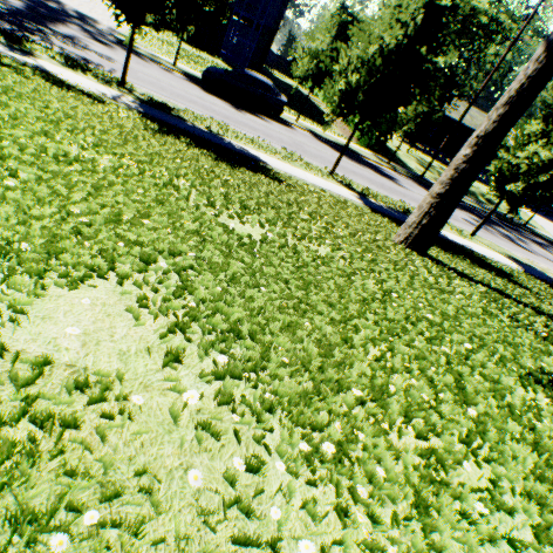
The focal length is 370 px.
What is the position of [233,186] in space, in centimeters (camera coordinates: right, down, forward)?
(-84, -172, 713)

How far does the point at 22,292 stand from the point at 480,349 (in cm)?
487

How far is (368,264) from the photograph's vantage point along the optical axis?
641 centimetres

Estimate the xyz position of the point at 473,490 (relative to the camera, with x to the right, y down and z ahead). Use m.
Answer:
(1.25, 1.37, 2.54)

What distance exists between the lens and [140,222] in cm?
370

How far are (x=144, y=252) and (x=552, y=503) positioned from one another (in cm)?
356

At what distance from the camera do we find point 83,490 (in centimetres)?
149

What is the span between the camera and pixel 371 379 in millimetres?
3149

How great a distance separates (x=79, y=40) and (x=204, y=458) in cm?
1990

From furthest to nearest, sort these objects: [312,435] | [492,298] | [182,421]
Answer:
[492,298], [312,435], [182,421]

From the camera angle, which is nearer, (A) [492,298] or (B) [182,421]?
(B) [182,421]

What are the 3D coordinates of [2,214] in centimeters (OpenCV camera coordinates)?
(-216, -48, 278)

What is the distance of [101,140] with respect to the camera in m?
6.14

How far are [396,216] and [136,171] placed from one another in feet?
35.2

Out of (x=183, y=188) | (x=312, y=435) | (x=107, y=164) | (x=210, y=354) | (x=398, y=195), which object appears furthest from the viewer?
(x=398, y=195)

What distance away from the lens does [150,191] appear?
473 centimetres

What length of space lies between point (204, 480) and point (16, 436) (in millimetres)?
857

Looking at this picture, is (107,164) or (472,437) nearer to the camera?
(472,437)

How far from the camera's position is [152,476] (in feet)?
5.45

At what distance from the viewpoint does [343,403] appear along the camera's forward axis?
2.75 metres

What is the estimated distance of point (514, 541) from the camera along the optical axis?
7.48 feet

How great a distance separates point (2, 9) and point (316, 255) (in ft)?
59.3

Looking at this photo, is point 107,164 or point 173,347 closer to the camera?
point 173,347
